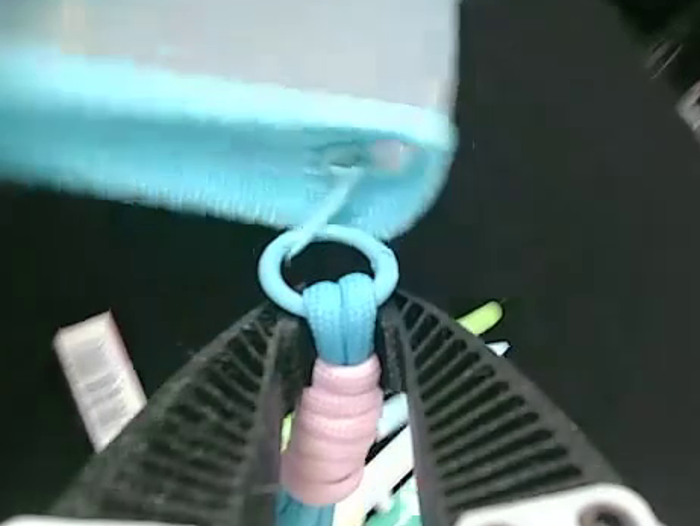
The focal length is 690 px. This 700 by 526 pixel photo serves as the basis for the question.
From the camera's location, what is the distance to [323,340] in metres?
0.121

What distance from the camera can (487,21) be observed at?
35.5cm

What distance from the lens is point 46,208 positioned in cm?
23.5

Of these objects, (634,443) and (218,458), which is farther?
(634,443)

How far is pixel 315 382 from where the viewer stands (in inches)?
4.87

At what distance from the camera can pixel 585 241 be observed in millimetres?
341

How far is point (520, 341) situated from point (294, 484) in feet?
0.638

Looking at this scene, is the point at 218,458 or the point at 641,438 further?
the point at 641,438

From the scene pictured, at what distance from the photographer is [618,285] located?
342 mm

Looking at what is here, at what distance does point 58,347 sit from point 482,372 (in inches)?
6.49

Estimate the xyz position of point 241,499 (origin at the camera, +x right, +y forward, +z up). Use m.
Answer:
(-0.013, 0.086, -0.028)

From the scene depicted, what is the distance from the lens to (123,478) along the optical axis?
0.287ft

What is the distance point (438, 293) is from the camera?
295mm

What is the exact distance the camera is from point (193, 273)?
0.824 ft

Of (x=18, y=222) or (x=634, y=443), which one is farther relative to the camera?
(x=634, y=443)

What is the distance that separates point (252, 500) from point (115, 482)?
17 millimetres

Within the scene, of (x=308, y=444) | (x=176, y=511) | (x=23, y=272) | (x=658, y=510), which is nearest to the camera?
(x=176, y=511)

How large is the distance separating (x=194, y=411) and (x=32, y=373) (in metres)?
0.144

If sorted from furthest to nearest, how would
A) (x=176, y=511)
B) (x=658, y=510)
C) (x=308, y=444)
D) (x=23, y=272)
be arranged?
1. (x=658, y=510)
2. (x=23, y=272)
3. (x=308, y=444)
4. (x=176, y=511)

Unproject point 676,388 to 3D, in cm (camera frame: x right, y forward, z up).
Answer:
(16.2, 33.8, -6.2)

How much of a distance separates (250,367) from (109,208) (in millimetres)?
153

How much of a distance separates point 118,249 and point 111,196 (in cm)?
1.9

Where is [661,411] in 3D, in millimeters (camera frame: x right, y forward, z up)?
(150, 330, -72)
